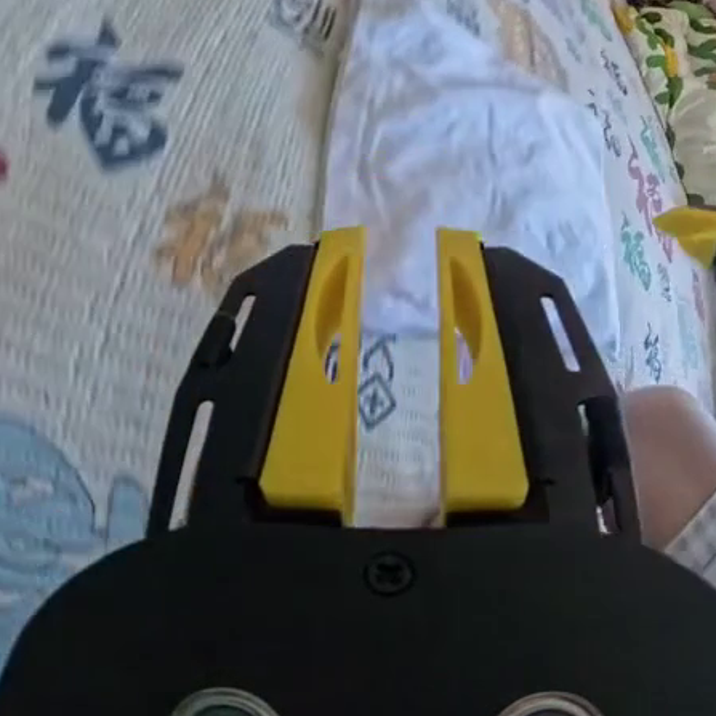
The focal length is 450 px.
Prompt: Note to self: check how much farther the spot at (687,149) is from the camera than the spot at (143,353). (Unit: centimetres) Format: JSON
Response: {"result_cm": 67.8}

Prompt: Note to self: check how much farther the spot at (636,374) is from the camera than the spot at (285,471). (Unit: centimetres) Format: JSON
Response: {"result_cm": 43.3}

Prompt: Note to self: check how much farther the spot at (705,34) is from the camera than the spot at (511,12). (Unit: centimetres) Format: JSON
Response: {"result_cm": 40.6}

Prompt: Distance of the spot at (285,471) relative to the spot at (143,353), in centimetres? Format: JSON
Response: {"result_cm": 15.0}

Prompt: What is the depth value of the spot at (439,124), in centimetres? Format: JSON
Response: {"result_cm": 32.1}

Prompt: what's the real distance the spot at (705,34) to the spot at (687,149)
(Unit: centimetres) Format: JSON
Response: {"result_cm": 48.5}

